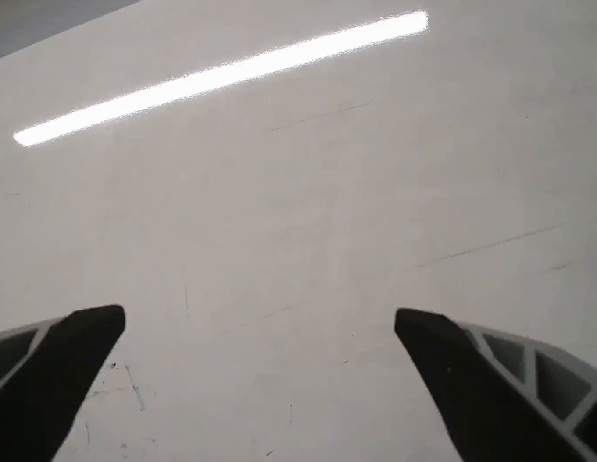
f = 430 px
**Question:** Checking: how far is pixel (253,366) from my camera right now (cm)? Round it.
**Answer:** 34 cm.

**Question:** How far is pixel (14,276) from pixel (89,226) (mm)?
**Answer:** Approximately 105 mm.

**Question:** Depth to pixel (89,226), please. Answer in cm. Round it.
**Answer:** The depth is 44 cm.

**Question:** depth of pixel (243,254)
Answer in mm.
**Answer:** Roughly 385 mm.

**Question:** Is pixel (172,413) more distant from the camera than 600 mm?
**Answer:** No.

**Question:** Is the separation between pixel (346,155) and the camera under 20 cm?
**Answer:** No.

